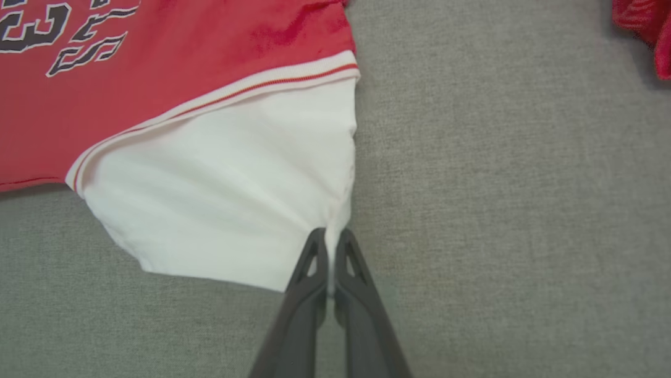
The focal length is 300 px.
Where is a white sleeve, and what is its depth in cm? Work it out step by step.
Location: (219, 192)
Edge pixels: (113, 240), (355, 167)
Apparent size = √((355 − 113)² + (240 − 167)²) = 253 px
True size ≈ 13.3 cm
Distance from the camera = focal length × true size ÷ apparent size = 300 × 13.3 ÷ 253 = 15.8 cm
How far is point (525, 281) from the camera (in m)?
0.139
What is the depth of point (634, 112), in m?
0.142
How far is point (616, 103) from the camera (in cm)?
14.4
